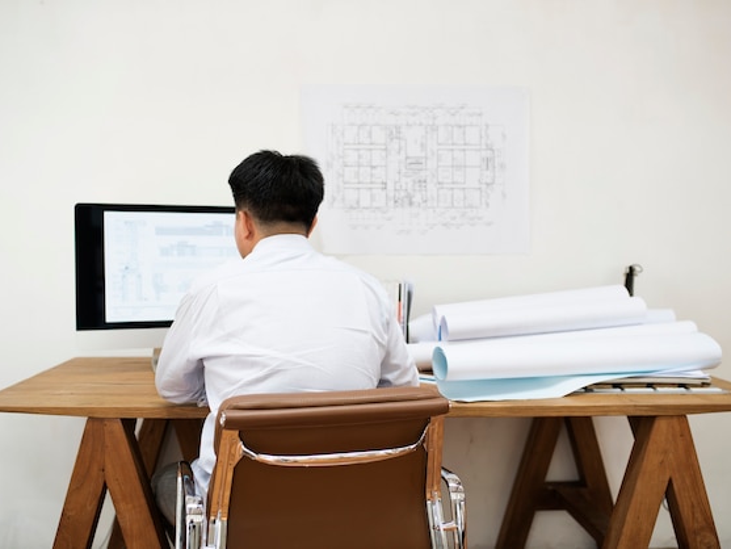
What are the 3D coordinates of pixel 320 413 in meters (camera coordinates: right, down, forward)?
(-0.07, 0.22, 1.04)

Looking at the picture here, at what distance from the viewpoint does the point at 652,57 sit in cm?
233

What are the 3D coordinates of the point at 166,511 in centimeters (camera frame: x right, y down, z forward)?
(-52, 61, 170)

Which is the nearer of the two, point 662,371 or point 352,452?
point 352,452

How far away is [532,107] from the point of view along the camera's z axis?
2.31m

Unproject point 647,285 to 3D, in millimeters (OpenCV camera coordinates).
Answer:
(1008, 40, 2371)

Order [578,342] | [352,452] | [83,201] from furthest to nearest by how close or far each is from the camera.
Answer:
1. [83,201]
2. [578,342]
3. [352,452]

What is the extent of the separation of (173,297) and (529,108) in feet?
4.46

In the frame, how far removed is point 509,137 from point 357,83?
56 centimetres

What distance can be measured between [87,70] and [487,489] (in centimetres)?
202

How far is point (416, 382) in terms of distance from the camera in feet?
5.03

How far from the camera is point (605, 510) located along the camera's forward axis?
7.15 ft

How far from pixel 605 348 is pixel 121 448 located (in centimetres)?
126

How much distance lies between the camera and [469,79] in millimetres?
2291

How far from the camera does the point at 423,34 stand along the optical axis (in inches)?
89.5

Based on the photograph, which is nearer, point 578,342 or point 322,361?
point 322,361

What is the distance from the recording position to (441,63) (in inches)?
89.8

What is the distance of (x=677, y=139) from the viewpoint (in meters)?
2.36

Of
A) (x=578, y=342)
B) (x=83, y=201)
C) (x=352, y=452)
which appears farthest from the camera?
(x=83, y=201)

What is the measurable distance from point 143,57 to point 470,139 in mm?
1146

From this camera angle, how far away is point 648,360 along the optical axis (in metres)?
1.75

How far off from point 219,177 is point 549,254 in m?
1.18

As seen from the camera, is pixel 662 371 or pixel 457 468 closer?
pixel 662 371
